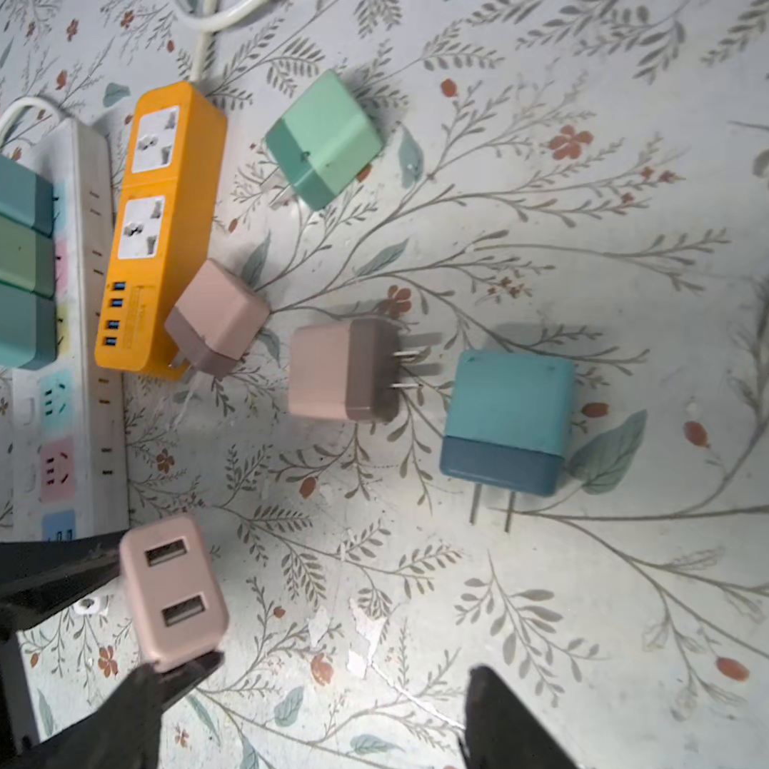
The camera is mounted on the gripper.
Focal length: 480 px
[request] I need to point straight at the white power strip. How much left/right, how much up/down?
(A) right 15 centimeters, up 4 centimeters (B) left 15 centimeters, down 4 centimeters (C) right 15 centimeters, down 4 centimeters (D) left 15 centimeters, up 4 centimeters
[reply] D
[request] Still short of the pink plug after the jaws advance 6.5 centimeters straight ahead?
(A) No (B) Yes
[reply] A
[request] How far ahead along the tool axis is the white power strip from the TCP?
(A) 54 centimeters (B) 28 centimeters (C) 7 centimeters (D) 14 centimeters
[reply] B
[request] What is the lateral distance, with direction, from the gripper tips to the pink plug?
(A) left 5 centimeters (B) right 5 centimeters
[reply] A
